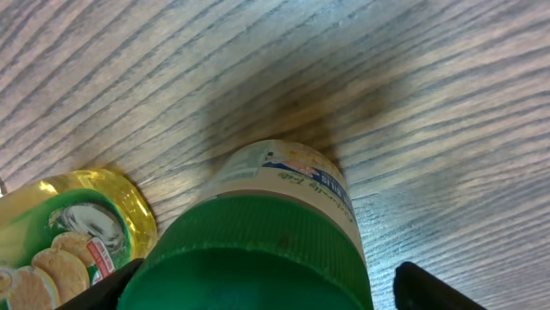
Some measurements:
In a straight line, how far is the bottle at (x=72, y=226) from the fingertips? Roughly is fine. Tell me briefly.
The bottle at (x=72, y=226) is 87 mm away.
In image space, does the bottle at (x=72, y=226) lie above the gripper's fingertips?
Yes.
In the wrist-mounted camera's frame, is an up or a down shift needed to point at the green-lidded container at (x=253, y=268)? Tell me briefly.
Needs to go up.
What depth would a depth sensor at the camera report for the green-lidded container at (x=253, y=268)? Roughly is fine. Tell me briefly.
63 mm from the camera.
